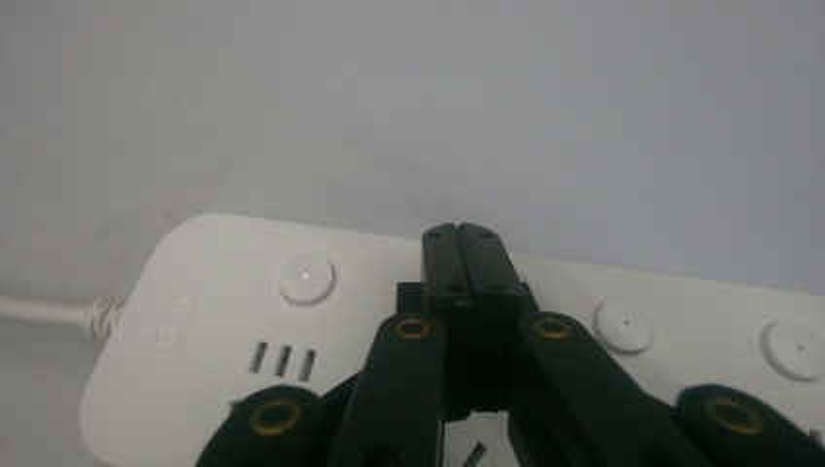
Q: Does the round button at <308, 273> surpass 35 millimetres in width? Write 1 for yes and 0 for no.
A: 0
Q: How far would I have to move to get from the power strip at <261, 300> to the round button at <308, 273> in a straight line? No need to be exact.
A: 14 millimetres
